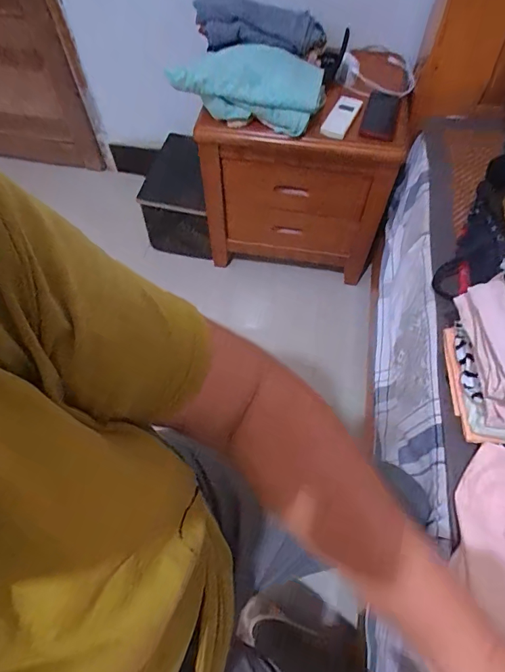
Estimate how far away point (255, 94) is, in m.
0.89
